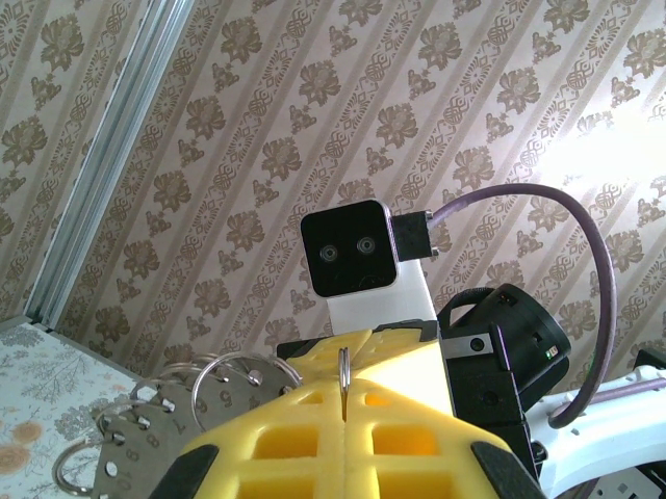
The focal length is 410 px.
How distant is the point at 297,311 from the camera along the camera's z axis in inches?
27.76

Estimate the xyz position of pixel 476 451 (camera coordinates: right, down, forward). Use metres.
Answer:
(0.021, 0.031, 0.061)

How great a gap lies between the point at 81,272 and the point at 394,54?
0.65 meters

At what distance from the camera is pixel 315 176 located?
26.30 inches

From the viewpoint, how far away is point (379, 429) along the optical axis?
0.07m

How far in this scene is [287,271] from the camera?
27.37 inches

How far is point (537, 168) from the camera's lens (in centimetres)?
64.7

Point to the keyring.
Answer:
(343, 377)

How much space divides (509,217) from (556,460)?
45.4 cm

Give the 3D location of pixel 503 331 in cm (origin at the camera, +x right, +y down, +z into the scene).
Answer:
(9.8, 4.8, 23.7)

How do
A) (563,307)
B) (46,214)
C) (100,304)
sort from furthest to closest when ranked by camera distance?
(100,304) > (563,307) > (46,214)

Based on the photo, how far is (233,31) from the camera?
2.097ft

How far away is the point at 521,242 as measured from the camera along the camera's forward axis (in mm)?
666

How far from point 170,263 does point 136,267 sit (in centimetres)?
6.2

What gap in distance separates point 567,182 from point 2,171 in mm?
811

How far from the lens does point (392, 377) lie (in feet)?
0.34

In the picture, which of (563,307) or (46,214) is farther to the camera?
(563,307)

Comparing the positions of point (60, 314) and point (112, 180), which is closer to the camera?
point (112, 180)
